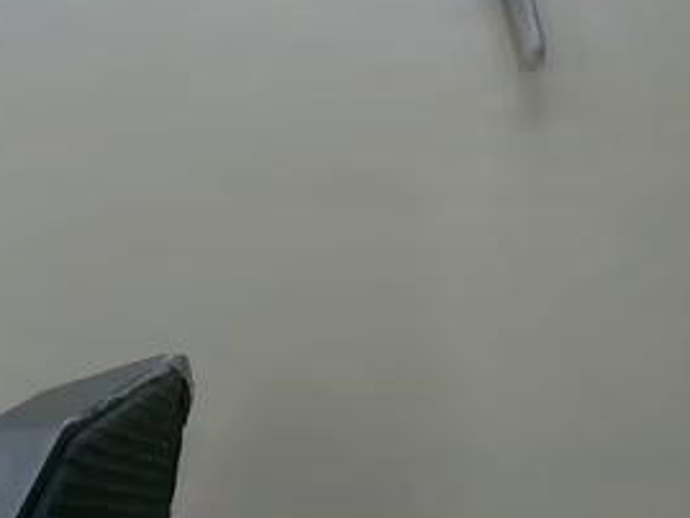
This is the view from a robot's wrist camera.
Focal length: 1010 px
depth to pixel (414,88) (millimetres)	151
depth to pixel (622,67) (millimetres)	154
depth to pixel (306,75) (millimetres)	153
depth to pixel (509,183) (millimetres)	139
